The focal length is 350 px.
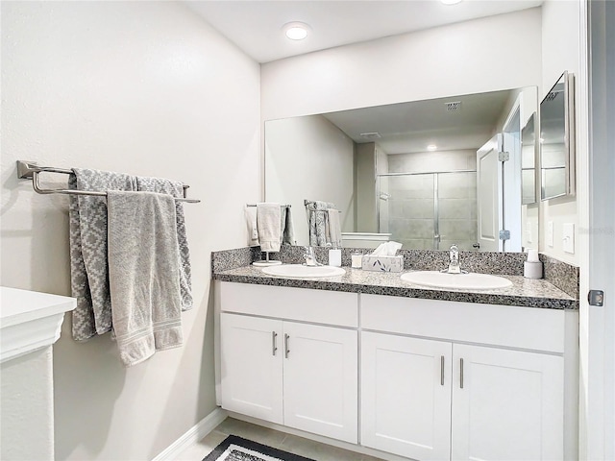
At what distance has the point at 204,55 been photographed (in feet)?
6.30

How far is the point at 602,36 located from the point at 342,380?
167 cm

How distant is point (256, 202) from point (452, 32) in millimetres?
1554

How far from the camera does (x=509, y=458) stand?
4.58ft

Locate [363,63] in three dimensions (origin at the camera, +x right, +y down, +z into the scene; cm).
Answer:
(35, -104, 216)

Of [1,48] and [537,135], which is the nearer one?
[1,48]

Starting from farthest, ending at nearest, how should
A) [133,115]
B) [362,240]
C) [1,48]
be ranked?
[362,240] → [133,115] → [1,48]

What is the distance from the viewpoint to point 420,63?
2033 millimetres

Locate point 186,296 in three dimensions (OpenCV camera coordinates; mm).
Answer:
(-554, 302, 1596)

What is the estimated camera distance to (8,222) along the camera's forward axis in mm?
1100

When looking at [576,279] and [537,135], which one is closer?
[576,279]

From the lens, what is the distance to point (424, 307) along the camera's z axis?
1507mm

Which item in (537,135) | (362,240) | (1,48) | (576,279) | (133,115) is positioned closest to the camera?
(1,48)

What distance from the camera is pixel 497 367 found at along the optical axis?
1.40 metres

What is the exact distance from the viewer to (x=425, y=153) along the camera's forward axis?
2070 mm

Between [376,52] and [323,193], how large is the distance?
922 millimetres

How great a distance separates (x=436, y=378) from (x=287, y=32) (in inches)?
78.7

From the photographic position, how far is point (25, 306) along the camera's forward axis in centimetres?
64

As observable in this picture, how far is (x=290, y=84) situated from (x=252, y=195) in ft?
2.63

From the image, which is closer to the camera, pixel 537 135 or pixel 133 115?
pixel 133 115

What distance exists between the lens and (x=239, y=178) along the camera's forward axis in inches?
87.3

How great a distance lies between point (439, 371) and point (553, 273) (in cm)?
68

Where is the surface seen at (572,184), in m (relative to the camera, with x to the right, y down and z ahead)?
(1.00, -0.17, 1.31)
